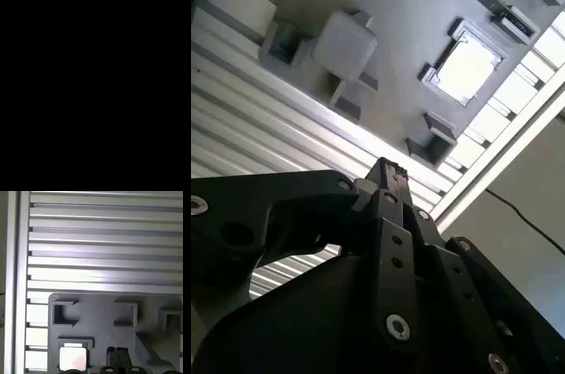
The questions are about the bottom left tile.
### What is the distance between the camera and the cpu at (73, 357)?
328 mm

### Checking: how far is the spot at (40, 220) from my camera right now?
354 mm

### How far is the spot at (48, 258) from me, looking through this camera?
354 mm

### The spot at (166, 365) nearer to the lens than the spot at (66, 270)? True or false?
true

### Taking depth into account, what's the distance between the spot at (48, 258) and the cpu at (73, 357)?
164 mm

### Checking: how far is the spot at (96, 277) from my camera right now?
349 mm

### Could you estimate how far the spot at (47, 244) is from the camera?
353 mm

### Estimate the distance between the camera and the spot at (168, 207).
341 mm

